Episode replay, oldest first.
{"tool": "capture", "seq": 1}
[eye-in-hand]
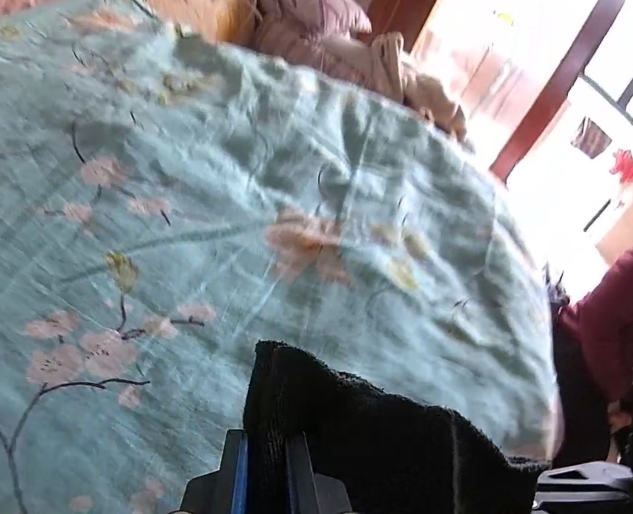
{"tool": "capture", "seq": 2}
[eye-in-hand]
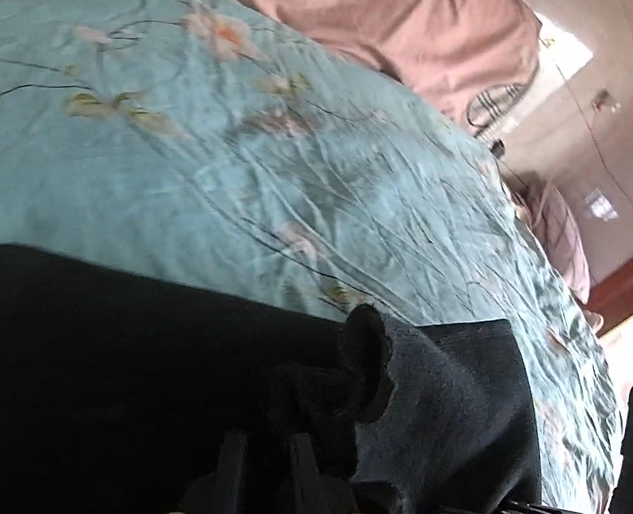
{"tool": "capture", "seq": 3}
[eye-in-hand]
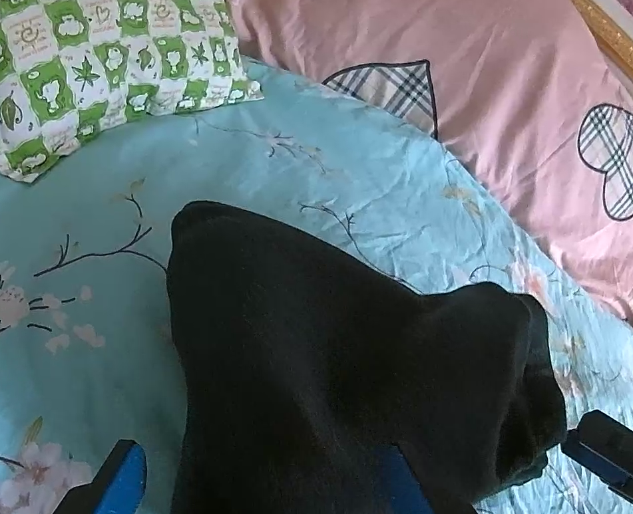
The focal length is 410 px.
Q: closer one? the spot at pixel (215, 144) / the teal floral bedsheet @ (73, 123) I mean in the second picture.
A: the teal floral bedsheet @ (73, 123)
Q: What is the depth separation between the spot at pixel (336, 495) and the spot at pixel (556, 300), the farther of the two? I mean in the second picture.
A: 18.5 in
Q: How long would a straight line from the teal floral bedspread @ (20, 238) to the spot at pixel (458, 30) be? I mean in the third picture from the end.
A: 75.2 in
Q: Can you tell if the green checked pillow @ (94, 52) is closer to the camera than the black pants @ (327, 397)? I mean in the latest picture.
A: nope
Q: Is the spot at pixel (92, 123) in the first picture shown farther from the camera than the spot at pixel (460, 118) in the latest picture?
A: nope
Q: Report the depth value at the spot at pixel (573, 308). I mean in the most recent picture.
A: 21.2 in
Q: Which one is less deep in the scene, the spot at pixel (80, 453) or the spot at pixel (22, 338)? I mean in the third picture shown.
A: the spot at pixel (80, 453)
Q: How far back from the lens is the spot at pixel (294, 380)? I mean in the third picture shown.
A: 5.4 in
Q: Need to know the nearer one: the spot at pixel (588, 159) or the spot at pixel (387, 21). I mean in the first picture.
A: the spot at pixel (387, 21)
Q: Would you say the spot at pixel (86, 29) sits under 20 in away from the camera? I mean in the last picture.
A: yep
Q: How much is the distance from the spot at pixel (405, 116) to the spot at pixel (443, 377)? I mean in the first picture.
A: 12.5 in
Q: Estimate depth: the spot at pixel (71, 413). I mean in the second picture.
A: 3.8 in
